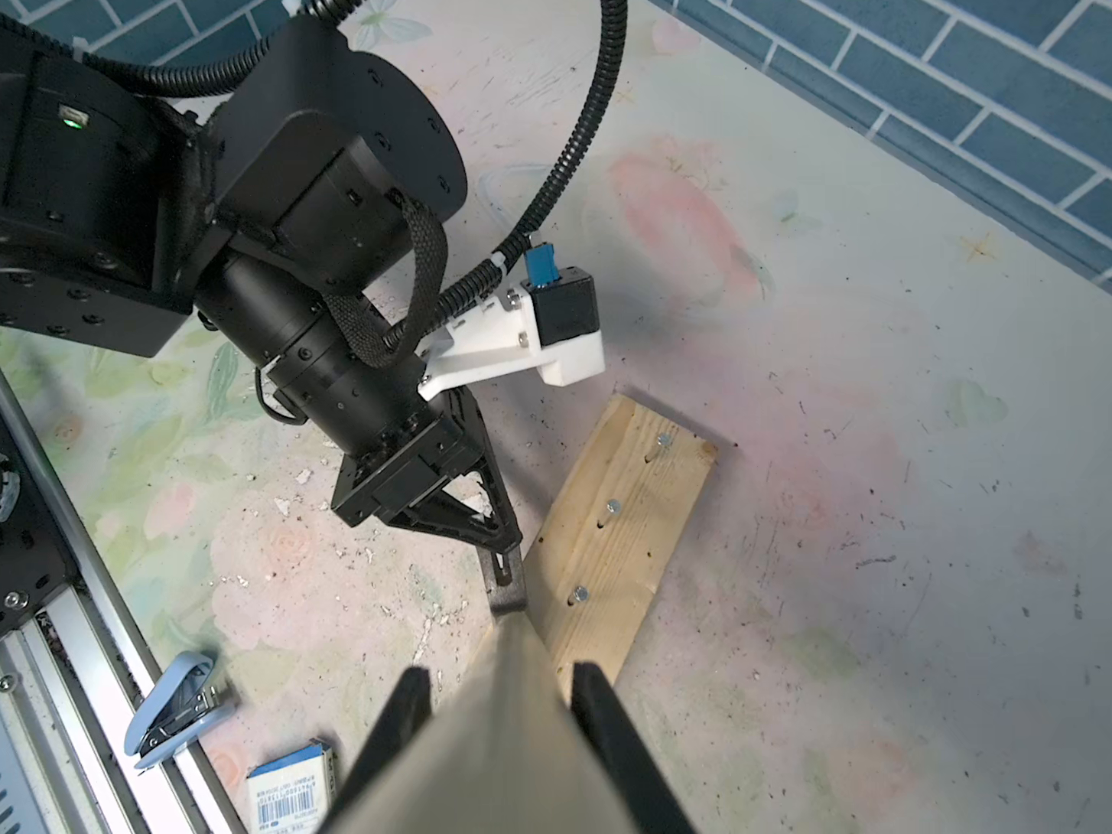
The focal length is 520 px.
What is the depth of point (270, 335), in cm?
21.2
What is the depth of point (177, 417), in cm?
42.2
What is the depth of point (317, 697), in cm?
34.3
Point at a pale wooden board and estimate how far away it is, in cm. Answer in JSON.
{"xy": [613, 558], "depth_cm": 32.6}
